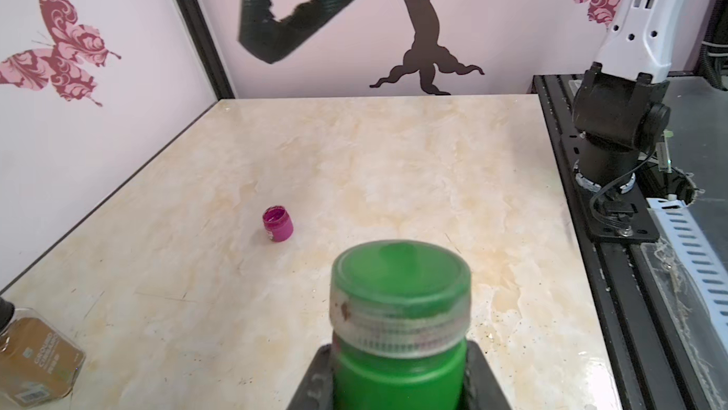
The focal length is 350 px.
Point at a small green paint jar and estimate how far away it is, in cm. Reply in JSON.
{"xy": [399, 300], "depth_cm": 6.9}
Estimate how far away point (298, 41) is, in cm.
13.7
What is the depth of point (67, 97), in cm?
55.7
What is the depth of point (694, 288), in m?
0.346
